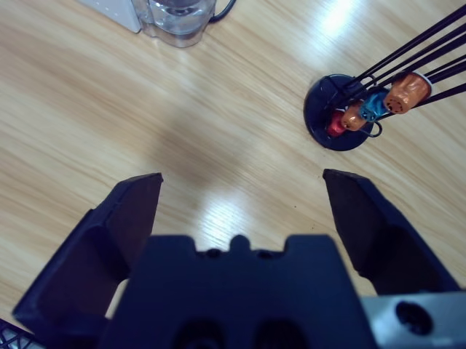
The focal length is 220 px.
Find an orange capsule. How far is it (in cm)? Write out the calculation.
Pixel: (411, 89)
Edge pixels: (397, 80), (415, 105)
Size in the image = sqrt((415 - 397)^2 + (105 - 80)^2) = 31 px
Actual size ≈ 2.7 cm
Distance = focal length * actual size / size in the image = 220 * 2.7 / 31 = 19.2 cm
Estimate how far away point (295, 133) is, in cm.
30.8
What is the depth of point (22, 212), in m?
0.244
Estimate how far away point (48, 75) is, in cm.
24.7
